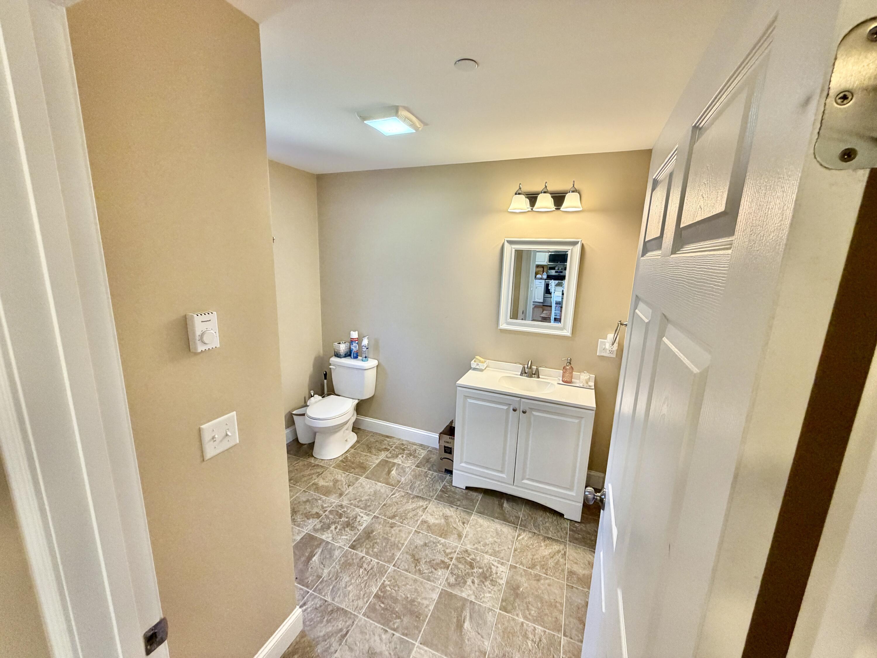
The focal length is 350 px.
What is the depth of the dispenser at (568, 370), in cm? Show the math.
Edges: (568, 357), (566, 384)
Actual size ≈ 19.3 cm
Apparent size = √((568 - 566)² + (384 - 357)²) = 27 px
Depth = focal length × actual size / apparent size = 350 × 19.3 / 27 = 250.2 cm
